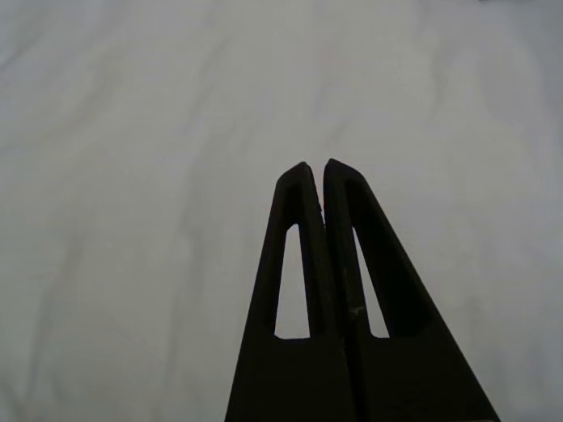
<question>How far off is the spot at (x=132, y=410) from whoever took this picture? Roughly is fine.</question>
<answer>246 mm</answer>
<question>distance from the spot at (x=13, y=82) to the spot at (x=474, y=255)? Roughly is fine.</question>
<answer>296 mm</answer>
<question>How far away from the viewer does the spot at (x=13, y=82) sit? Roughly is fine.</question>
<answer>333 mm</answer>
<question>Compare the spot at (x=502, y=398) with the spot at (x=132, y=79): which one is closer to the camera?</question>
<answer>the spot at (x=502, y=398)</answer>
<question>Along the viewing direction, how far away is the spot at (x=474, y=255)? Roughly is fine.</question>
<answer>255 mm</answer>
